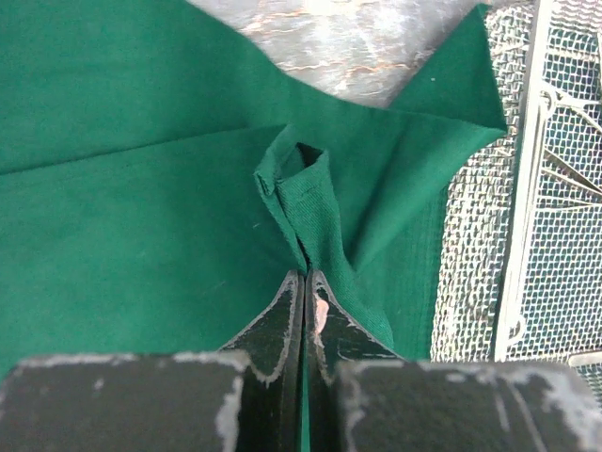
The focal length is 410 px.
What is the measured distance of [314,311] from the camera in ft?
0.333

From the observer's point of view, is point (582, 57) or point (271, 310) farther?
point (582, 57)

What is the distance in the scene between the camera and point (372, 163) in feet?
0.726

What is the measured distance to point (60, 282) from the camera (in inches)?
7.94

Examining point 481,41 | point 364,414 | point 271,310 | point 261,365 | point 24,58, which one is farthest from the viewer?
point 481,41

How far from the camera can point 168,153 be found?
20.5cm

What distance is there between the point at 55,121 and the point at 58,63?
26 mm

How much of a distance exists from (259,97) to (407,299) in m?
0.149

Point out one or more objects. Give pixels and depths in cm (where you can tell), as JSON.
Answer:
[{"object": "tray", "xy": [516, 235]}, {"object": "cloth", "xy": [305, 202], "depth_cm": 15.0}]

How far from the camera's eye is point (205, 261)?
0.718 feet

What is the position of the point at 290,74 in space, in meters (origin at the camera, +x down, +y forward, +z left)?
(-0.081, 0.217, 0.006)

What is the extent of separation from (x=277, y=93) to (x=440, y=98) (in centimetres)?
8.9

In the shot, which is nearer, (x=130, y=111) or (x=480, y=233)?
(x=130, y=111)

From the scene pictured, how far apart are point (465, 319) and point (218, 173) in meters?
0.184

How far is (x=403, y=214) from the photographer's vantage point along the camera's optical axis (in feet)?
0.701

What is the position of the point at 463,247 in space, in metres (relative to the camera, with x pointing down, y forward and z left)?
(0.014, 0.258, -0.104)

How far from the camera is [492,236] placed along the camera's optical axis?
263mm

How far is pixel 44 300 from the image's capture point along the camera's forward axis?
0.660 ft
